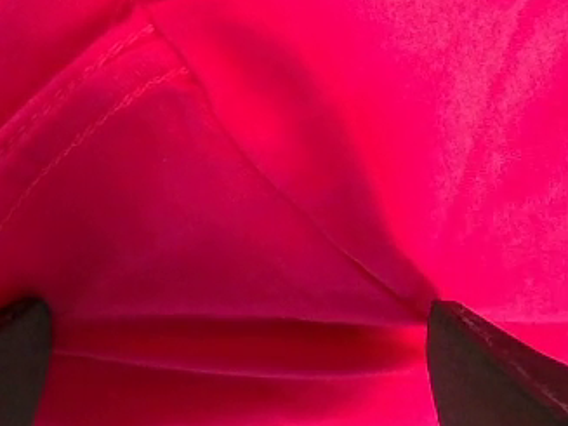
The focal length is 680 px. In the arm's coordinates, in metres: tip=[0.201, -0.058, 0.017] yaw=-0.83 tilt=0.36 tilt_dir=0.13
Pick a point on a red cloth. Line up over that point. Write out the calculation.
Red cloth: at (303, 75)
Where the gripper would land: (233, 314)
Offset right in the picture ≈ 0.014 m
Offset up in the picture ≈ 0.054 m
Picture right, in the arm's axes = (cos(yaw), sin(yaw)) = (cos(-0.83), sin(-0.83)) = (0.675, -0.738)
Picture up, in the arm's axes = (-sin(yaw), cos(yaw)) = (0.738, 0.675)
Move = offset right × picture right + offset up × picture up = 0.014 × (0.675, -0.738) + 0.054 × (0.738, 0.675) = (0.049, 0.026) m
Target = tip + move = (0.201, -0.058) + (0.049, 0.026) = (0.250, -0.032) m
Length of the move = √(0.049² + 0.026²) = 0.055 m
Lined up to begin with (within 0.02 m)? 0.055 ≥ 0.02, so no
